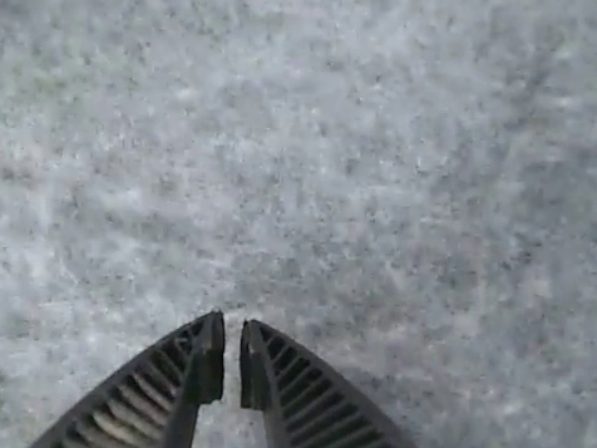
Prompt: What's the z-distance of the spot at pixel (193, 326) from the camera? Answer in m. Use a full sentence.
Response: The estimated depth of the spot at pixel (193, 326) from the camera is 0.120 metres.

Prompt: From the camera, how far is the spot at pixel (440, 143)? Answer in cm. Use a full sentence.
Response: In camera coordinates, the spot at pixel (440, 143) has a depth of 14.6 centimetres.

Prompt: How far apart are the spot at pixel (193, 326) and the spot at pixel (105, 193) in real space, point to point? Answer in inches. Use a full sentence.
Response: Between the spot at pixel (193, 326) and the spot at pixel (105, 193), the distance is 1.8 inches.

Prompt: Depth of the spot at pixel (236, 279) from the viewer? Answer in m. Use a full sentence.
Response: The z-distance from the camera to the spot at pixel (236, 279) is 0.140 metres.

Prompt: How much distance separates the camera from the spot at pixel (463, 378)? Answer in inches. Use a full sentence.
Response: The range from the camera to the spot at pixel (463, 378) is 5.4 inches.

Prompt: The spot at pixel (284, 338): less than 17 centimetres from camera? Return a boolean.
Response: True

